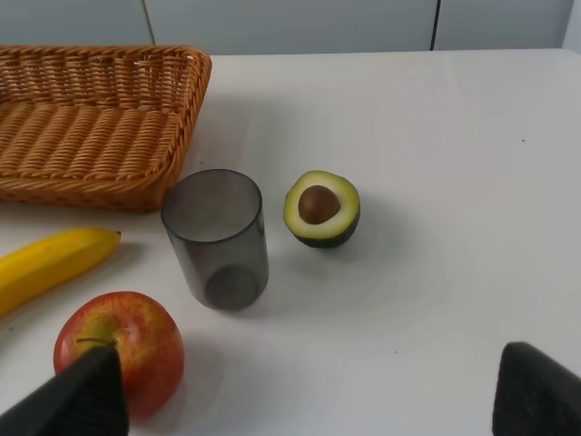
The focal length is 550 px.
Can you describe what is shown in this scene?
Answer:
A white tabletop holds a brown wicker basket, a yellow banana, a red apple, a grey translucent cup and a halved avocado with its pit showing. The items are mostly on the left and in the middle, leaving the right side of the table empty. Dark gripper fingers show at the lower corners.
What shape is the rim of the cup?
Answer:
Round
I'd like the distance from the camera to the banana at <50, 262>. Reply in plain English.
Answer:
43.4 cm, roughly.
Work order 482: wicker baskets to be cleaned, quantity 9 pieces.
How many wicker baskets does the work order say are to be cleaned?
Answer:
9 pieces
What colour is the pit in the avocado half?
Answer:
Brown
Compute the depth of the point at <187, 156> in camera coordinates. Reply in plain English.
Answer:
It's 55.2 cm away.
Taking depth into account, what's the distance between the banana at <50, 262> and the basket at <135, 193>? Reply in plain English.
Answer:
They're about 8.8 cm apart.
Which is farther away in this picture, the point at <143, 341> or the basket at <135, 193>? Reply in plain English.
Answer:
Looks like the basket at <135, 193>.
